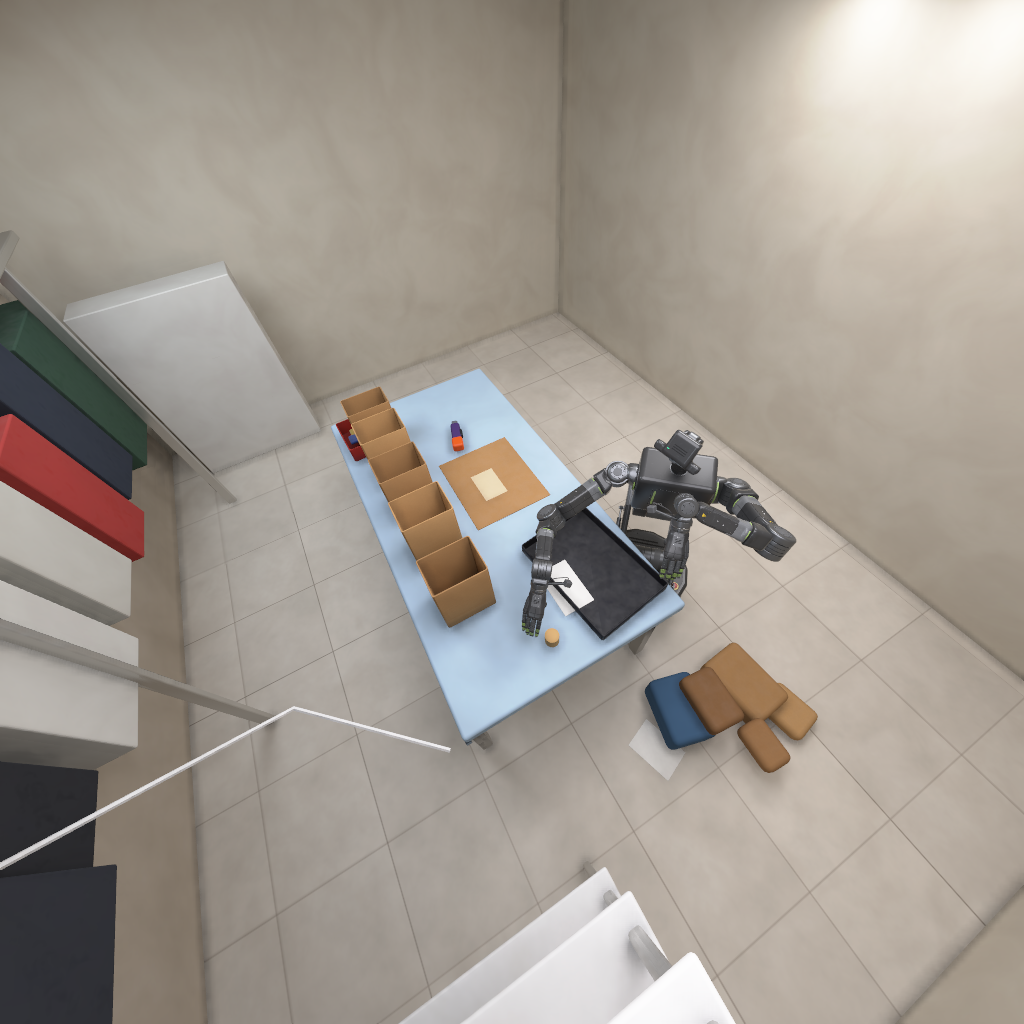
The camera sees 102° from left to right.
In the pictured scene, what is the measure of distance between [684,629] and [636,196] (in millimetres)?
2924

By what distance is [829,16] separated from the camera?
1.684 metres

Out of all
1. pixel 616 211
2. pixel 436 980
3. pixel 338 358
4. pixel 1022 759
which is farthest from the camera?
pixel 338 358

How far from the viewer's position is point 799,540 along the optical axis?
2.645 metres

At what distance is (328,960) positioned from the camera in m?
1.687

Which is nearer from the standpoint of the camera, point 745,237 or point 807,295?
point 807,295

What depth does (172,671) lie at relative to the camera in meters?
2.328

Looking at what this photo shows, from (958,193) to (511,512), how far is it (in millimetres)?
2134

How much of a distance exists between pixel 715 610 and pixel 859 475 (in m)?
1.121

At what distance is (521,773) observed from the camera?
2017 mm

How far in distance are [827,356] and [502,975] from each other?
9.571ft

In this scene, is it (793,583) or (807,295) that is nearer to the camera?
(807,295)

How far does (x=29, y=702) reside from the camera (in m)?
1.129

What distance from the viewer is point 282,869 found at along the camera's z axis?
1.868m

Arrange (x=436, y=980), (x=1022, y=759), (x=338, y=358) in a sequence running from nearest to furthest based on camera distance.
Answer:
1. (x=436, y=980)
2. (x=1022, y=759)
3. (x=338, y=358)

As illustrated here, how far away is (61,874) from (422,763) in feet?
4.253

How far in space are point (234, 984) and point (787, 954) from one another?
7.178 ft

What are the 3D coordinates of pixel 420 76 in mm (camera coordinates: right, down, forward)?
(-585, -2785, 2656)

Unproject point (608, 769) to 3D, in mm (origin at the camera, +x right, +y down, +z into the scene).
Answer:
(465, 1240, 2001)

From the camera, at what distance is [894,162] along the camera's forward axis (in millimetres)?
1701

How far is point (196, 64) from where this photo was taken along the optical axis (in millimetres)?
2206

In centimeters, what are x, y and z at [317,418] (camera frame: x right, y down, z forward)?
(-172.9, -83.1, 369.2)

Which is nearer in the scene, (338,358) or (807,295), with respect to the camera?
(807,295)
